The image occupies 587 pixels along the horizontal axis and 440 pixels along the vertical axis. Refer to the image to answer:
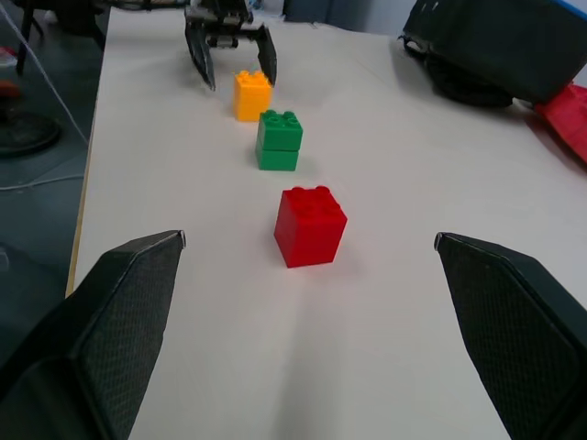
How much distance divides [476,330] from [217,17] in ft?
1.296

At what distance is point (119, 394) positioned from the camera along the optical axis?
6.1 cm

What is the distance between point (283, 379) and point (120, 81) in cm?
35.6

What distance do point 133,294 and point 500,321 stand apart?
7.2 cm

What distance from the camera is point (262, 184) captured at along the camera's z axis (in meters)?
0.285

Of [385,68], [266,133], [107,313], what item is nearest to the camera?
[107,313]

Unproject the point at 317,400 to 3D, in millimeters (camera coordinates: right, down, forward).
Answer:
(13, 81, 161)

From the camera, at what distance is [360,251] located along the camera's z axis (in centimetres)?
24.4

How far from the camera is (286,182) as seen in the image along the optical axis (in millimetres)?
293

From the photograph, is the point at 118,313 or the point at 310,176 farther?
the point at 310,176

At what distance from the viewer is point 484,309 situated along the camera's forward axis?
3.03 inches

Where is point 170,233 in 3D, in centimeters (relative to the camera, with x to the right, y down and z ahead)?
(-3.1, 0.4, 9.3)

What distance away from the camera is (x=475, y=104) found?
1.837 ft

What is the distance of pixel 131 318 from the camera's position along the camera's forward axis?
2.64 inches

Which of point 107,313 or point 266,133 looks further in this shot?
point 266,133

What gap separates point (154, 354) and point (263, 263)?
143mm

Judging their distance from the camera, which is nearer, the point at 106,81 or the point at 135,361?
the point at 135,361

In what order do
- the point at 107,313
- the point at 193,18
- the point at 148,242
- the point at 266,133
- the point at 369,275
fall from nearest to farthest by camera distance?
the point at 107,313
the point at 148,242
the point at 369,275
the point at 266,133
the point at 193,18

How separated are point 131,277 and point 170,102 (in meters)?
0.338

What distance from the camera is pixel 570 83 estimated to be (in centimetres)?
52.9

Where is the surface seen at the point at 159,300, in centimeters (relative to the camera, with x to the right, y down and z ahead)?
(-3.0, 1.9, 8.2)

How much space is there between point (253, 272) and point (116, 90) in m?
0.269

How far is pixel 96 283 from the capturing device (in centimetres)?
6.4
